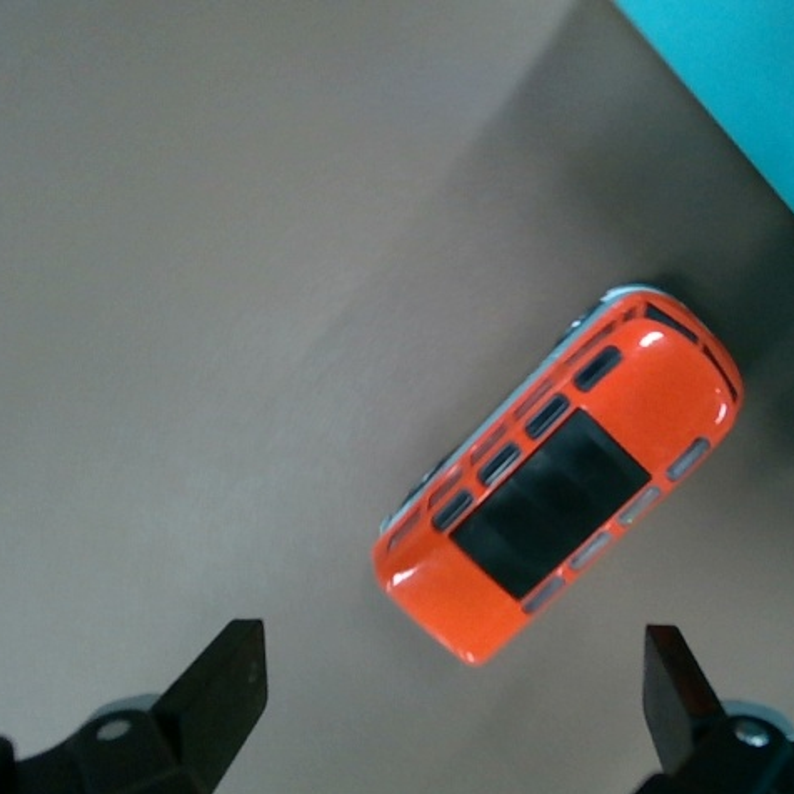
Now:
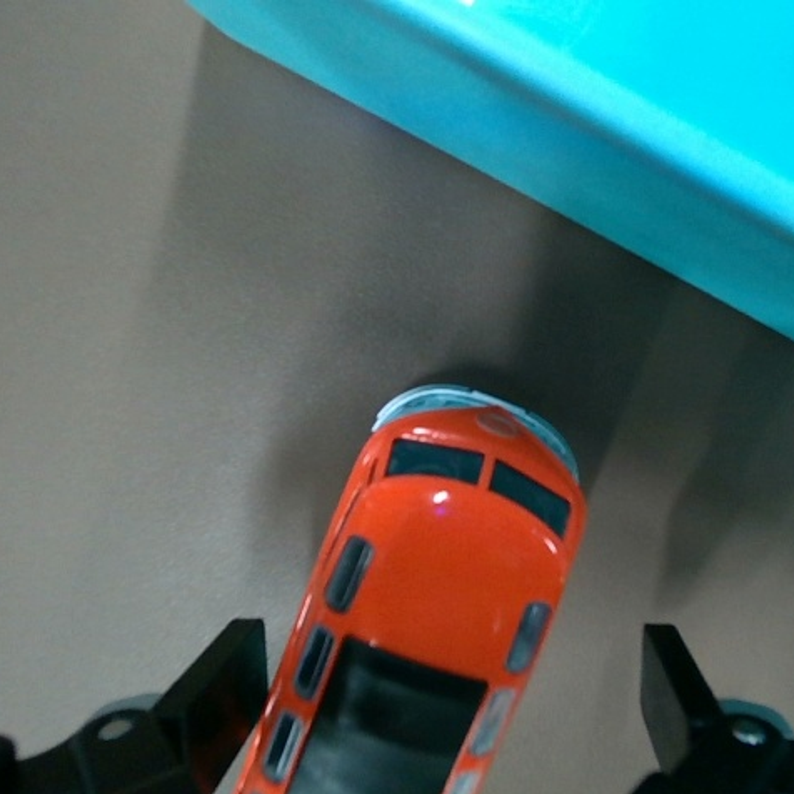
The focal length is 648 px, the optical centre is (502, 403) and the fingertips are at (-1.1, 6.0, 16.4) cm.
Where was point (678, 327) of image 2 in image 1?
out of view
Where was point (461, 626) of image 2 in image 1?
[652, 432]
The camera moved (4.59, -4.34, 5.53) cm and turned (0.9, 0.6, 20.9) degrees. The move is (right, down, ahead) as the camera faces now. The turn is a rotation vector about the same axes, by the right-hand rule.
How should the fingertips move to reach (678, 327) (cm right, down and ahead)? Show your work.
Match in image 1: out of view, so can't triangulate
Estimated depth ≈ 16.3 cm
Right of the camera = (x - centre x) × depth / focal length = (678 - 502) × 16.3 / 648 = 4.4 cm
Down from the camera = (y - centre y) × depth / focal length = (327 - 403) × 16.3 / 648 = -1.9 cm
From the fingertips = (right, down, depth) - fingertips = (4.4, -1.9, 16.3) - (-1.1, 6.0, 16.4) = (5.5, -7.9, -0.1) cm
Would closing now pinch that exact spot? no
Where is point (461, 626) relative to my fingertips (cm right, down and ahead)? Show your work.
Match in image 1: (652, 432)
Lens distortion: small
Corrected for the turn = (652, 432) rotated by (-0.9, -0.6, -20.9) degrees = (647, 388)
Disparity in y = 388 - 626 = -238 px
Pixels from centre = 388 - 403 = -15 px
Depth = (focal length × move down - pixels from centre × move ahead) / disparity = (648 × (-4.34) - (-15) × 5.53) / (-238) = (-2812.32 - (-82.95)) / (-238) = -2729.37 / (-238) = 11.5 cm
Right of the camera = (x - centre x) × depth / focal length = (461 - 502) × 11.5 / 648 = -0.7 cm
Down from the camera = (y - centre y) × depth / focal length = (626 - 403) × 11.5 / 648 = 4.0 cm
From the fingertips = (right, down, depth) - fingertips = (-0.7, 4.0, 11.5) - (-1.1, 6.0, 16.4) = (0.4, -2.0, -4.9) cm
Would closing now pinch that exact spot? no
